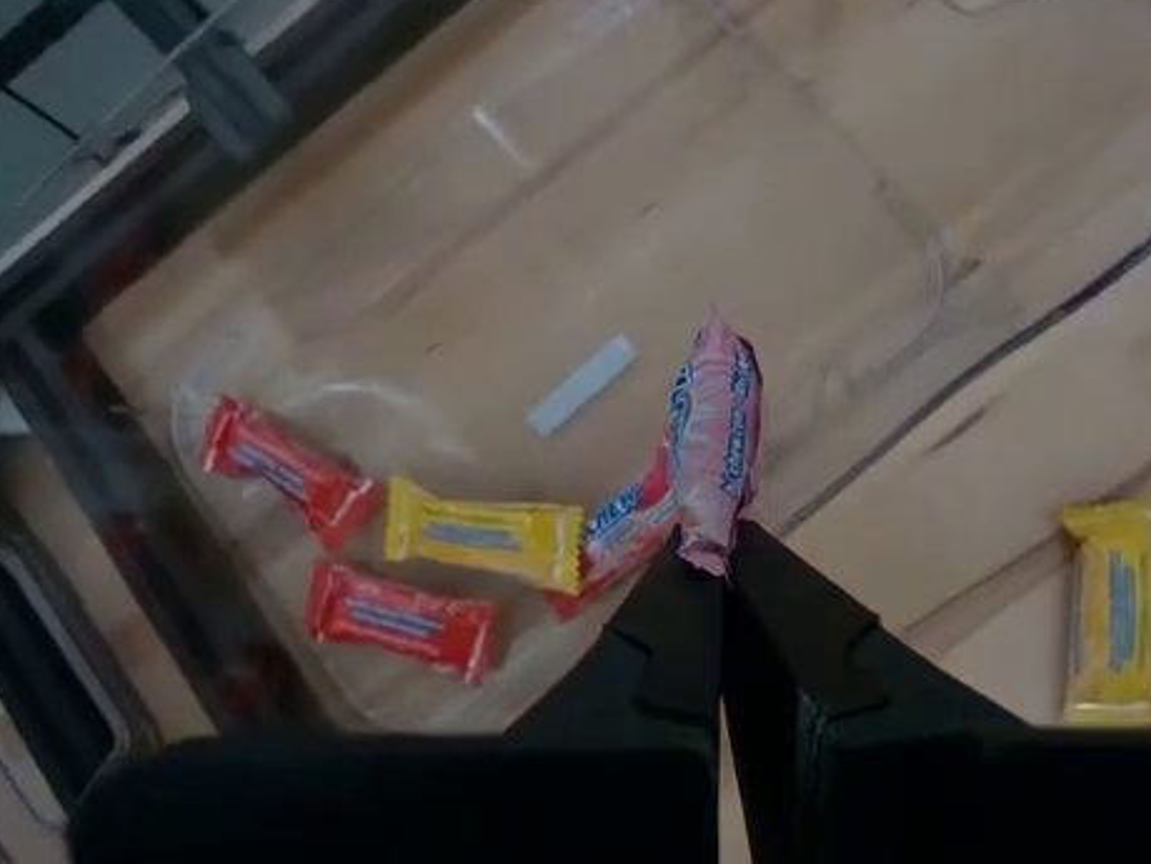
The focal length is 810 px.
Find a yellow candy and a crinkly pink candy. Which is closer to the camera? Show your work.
Yellow candy: pixel (514, 539), depth ≈ 23.0 cm
Crinkly pink candy: pixel (714, 426), depth ≈ 11.0 cm
Comparison: 11.0 < 23.0
Closer to the camera: crinkly pink candy
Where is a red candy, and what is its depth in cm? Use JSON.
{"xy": [364, 609], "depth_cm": 23.9}
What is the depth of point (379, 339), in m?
0.259
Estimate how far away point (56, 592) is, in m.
0.260
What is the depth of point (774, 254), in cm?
24.2
